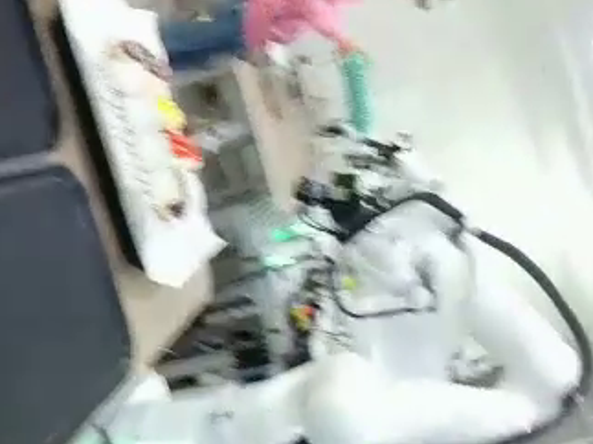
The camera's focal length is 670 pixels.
Prompt: How far from the surface at (469, 35) is the surface at (248, 230) (meters)? Answer in a sentence.
Response: Measured in 3D, the distance from the surface at (248, 230) to the surface at (469, 35) is 2.61 m.

Prompt: What's the camera depth reading for the surface at (469, 35) (meters)? Answer in a sentence.
Response: The surface at (469, 35) lies at roughly 4.51 m from the camera.

Prompt: Straight-line distance, the surface at (401, 395) to the surface at (581, 0) (meters)? Answer in a sentence.
Response: In the real scene, the surface at (401, 395) and the surface at (581, 0) are separated by 3.30 m, point to point.

Prompt: Please estimate how far the surface at (454, 54) lies from the surface at (197, 402). Use meters. Answer in a sentence.
Response: Measured in 3D, the distance from the surface at (454, 54) to the surface at (197, 402) is 4.00 m.

Prompt: In this picture, how far from the camera is the surface at (248, 230) (meters)? Answer in a sentence.
Response: The surface at (248, 230) is at a depth of 2.79 m.

